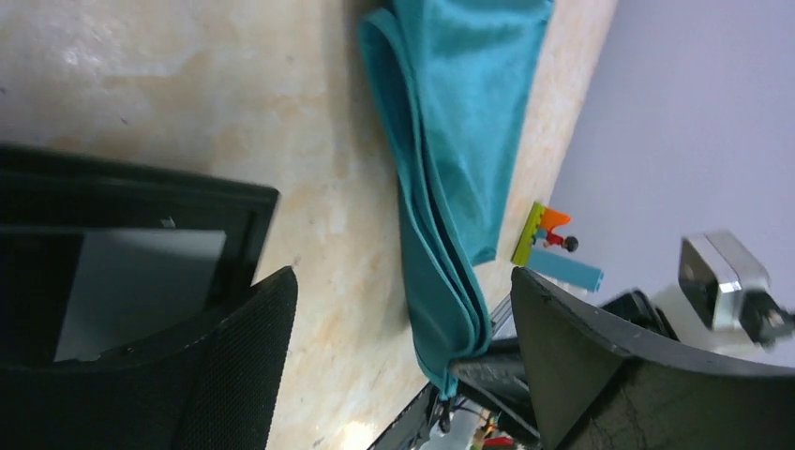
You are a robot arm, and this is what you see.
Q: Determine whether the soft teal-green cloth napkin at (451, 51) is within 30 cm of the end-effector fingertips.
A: Yes.
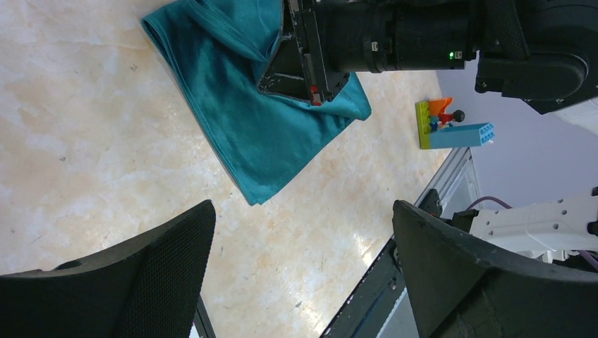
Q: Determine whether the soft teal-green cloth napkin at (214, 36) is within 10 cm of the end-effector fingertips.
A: No.
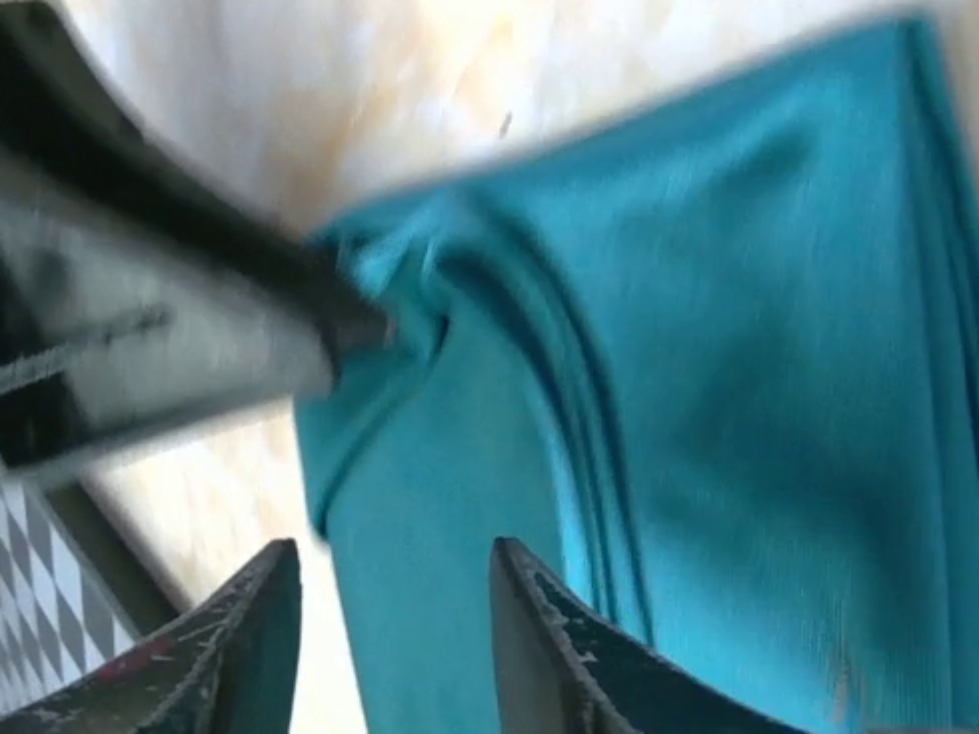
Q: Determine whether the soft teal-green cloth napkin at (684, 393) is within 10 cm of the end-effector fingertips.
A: Yes.
